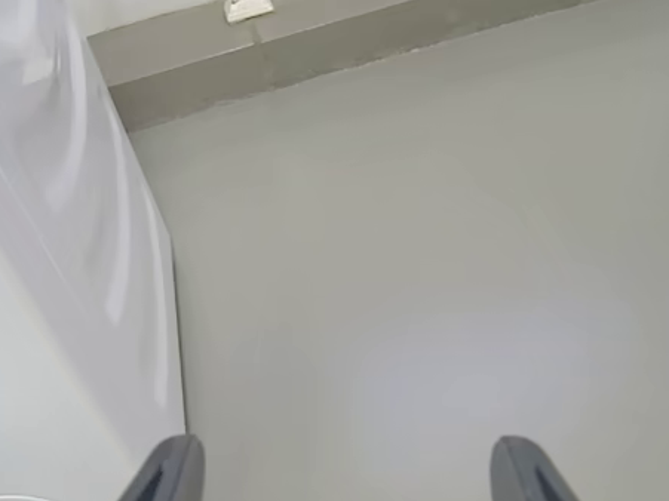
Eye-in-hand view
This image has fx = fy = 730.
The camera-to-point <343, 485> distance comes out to 52.9 cm.
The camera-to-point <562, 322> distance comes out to 61.2 cm.
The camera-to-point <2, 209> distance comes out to 34.4 cm.
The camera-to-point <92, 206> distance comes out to 50.1 cm.
